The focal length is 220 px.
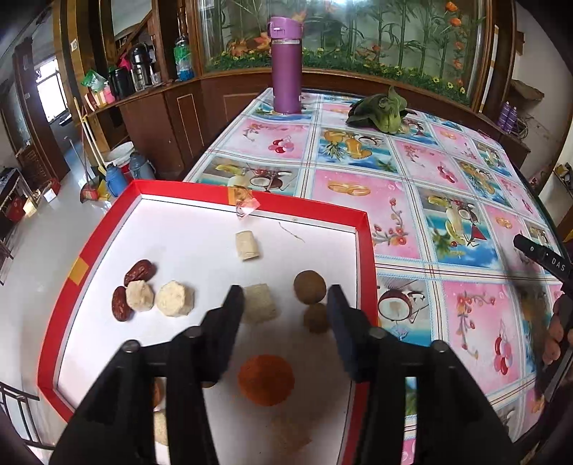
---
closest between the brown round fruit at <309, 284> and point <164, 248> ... the brown round fruit at <309, 284>
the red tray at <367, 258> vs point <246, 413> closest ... point <246, 413>
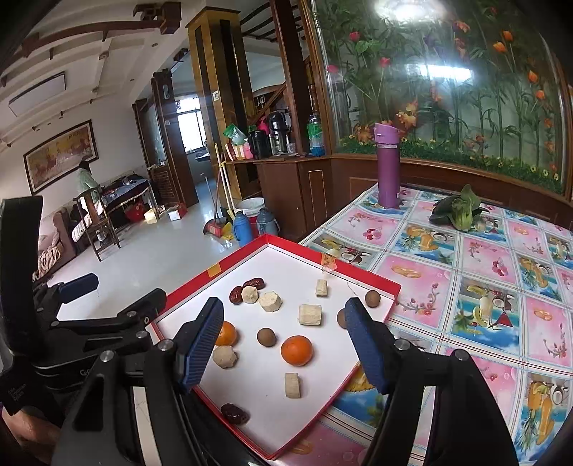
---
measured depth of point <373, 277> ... 291 millimetres
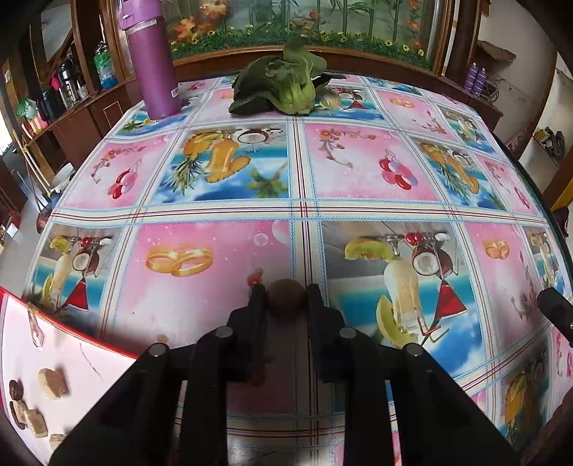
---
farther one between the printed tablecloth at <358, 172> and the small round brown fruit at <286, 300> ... the printed tablecloth
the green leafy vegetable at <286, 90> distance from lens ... 216 millimetres
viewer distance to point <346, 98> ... 294 millimetres
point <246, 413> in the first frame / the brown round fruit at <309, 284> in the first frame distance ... 103 millimetres
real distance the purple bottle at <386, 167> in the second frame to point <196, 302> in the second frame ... 518 millimetres
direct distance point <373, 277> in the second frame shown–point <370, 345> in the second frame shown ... 232 millimetres
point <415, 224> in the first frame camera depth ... 224 millimetres
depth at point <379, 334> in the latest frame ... 113 millimetres
